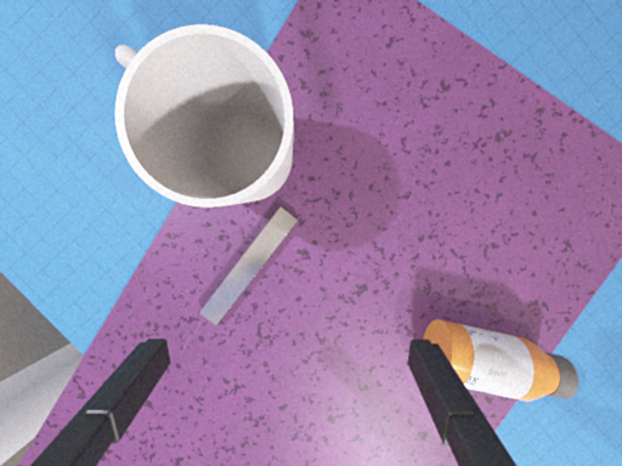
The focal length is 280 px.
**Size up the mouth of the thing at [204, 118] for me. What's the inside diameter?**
7.3 cm

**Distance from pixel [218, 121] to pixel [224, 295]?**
13.2 cm

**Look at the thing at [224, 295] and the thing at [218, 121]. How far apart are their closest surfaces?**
1.2 cm

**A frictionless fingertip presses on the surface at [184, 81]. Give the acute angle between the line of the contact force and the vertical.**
86°

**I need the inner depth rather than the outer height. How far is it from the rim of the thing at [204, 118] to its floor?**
8.7 cm

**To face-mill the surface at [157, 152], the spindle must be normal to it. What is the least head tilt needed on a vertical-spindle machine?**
87°

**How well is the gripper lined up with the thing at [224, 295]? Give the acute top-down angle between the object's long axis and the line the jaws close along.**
52°

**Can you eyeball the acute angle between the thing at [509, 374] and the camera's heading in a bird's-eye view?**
73°

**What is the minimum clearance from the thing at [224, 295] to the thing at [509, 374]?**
13.1 cm

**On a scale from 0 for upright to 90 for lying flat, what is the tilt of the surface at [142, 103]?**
3°

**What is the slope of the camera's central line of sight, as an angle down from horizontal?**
86°

